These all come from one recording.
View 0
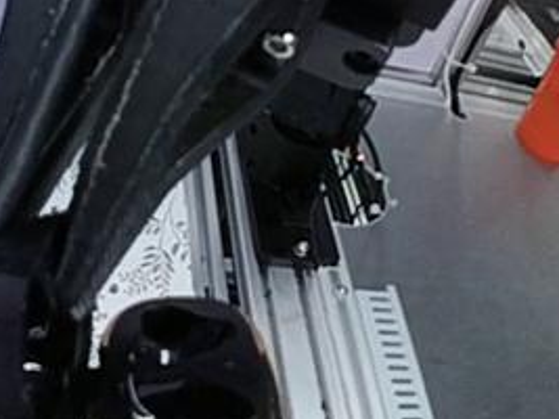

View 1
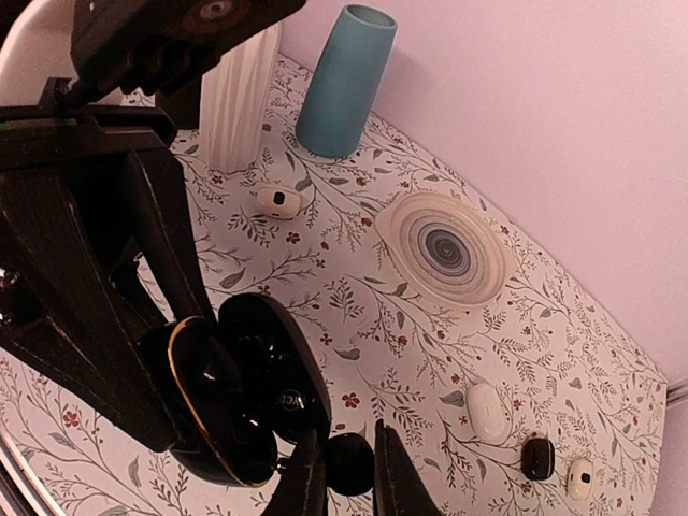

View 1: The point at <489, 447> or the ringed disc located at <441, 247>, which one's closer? The point at <489, 447>
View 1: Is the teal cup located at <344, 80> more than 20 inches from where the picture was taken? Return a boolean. False
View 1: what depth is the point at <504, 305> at 18.8 inches
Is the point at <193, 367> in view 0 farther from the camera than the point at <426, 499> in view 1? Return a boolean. True
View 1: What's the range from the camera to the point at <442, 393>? 14.8 inches
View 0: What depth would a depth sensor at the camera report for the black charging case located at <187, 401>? 3.4 inches
